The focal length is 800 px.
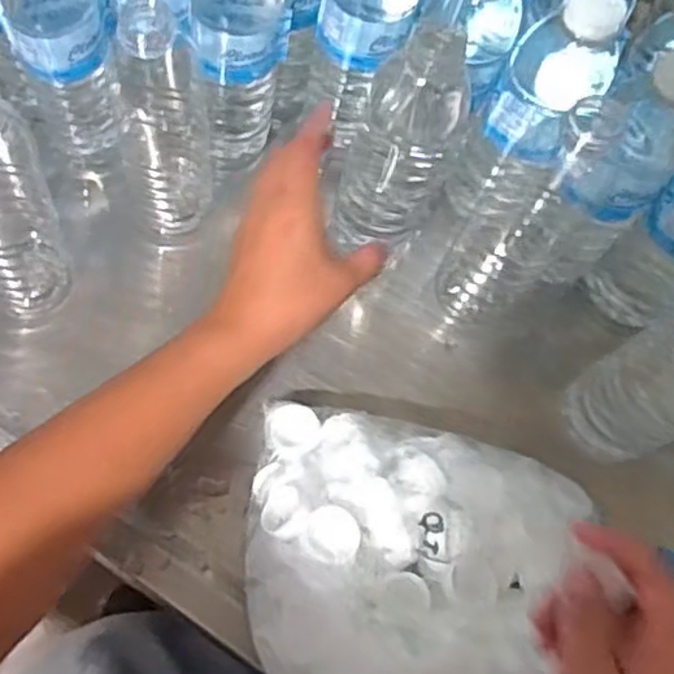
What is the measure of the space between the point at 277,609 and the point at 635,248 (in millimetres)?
335

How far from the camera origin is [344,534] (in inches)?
17.92

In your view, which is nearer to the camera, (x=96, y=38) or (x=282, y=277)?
(x=282, y=277)

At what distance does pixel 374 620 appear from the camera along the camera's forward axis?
0.45m

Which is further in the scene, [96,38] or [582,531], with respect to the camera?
[96,38]

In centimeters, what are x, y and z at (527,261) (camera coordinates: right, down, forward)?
(13.0, -5.4, 58.7)

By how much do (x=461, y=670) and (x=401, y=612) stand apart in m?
0.05

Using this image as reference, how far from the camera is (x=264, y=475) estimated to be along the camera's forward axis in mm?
498

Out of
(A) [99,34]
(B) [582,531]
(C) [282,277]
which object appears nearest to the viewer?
(B) [582,531]

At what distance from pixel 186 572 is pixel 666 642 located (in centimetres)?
26.9

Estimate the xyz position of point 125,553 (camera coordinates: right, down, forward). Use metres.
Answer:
(-0.136, 0.137, 0.492)

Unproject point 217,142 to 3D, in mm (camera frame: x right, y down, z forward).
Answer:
(-96, -152, 611)

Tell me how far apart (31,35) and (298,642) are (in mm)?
398

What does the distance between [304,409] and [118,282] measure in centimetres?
19.5

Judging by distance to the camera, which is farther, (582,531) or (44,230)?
(44,230)

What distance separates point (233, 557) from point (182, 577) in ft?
0.11

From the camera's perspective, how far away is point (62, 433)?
0.39 m

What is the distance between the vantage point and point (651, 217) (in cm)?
52.6

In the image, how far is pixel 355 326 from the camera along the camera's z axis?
58.8 centimetres

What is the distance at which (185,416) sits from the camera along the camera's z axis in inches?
16.04

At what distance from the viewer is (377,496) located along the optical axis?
0.48m

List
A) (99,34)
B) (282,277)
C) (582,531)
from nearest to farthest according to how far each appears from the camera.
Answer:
1. (582,531)
2. (282,277)
3. (99,34)

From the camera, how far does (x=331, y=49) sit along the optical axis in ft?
1.77
